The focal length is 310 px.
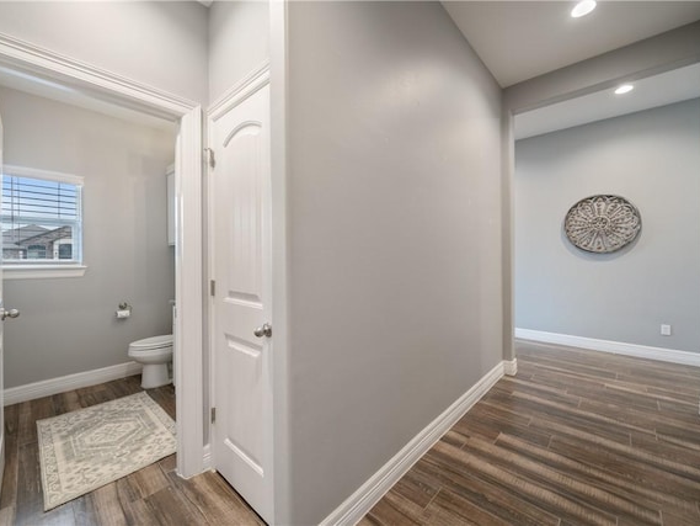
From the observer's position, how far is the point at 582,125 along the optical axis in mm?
3996

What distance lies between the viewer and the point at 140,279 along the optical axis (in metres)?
3.25

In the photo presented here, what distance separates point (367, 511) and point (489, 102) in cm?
317

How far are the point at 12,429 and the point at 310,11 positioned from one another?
10.7 feet

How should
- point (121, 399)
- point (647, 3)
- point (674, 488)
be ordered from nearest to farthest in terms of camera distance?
1. point (674, 488)
2. point (647, 3)
3. point (121, 399)

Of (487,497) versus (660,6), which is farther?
(660,6)

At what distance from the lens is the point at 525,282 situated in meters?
4.51

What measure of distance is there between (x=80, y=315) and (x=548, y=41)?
4.73 meters

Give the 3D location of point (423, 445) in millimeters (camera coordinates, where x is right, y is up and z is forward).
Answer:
(446, -1112, 1879)

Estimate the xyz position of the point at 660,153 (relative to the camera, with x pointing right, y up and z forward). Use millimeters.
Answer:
(3500, 1239, 3572)

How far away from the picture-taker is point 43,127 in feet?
8.83

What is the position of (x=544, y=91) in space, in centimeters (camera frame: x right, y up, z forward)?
(179, 158, 288)

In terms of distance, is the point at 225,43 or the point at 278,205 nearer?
the point at 278,205

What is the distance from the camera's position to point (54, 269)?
8.92ft

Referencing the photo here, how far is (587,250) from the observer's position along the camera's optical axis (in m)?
4.02

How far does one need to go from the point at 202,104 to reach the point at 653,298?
4956 mm

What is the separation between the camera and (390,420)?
1.62m

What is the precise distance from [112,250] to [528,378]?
437 centimetres

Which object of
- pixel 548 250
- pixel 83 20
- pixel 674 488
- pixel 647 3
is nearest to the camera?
pixel 83 20

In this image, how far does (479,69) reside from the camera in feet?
8.56

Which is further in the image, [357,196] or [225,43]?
[225,43]

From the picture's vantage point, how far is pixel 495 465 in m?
1.80

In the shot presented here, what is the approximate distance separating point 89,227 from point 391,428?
332 cm
